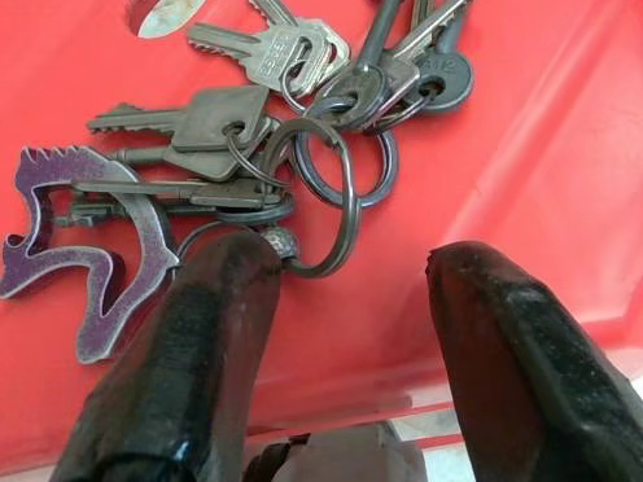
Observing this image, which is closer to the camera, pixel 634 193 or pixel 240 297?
pixel 240 297

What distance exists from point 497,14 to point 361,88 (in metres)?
0.04

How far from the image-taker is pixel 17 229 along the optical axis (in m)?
0.14

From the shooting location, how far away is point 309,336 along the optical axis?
110 millimetres

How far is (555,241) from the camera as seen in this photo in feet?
0.37

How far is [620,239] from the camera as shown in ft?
0.37

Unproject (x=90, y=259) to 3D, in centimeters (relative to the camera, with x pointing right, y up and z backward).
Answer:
(-5.4, -0.5, -12.4)

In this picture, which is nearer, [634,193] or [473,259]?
[473,259]

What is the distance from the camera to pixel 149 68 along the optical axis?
15.3 centimetres

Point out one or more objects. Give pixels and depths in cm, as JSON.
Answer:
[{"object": "red stool", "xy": [538, 176], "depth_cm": 11.2}]

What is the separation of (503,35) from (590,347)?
0.289 feet

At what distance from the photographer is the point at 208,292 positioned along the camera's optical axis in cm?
7.0

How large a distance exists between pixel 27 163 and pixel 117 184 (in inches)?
1.23

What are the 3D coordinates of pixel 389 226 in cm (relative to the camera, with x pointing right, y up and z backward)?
(1.5, 0.3, -11.3)

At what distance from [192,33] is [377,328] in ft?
0.33

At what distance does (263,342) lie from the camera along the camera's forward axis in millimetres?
93

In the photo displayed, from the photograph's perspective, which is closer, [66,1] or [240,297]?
[240,297]

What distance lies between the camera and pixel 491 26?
126 mm
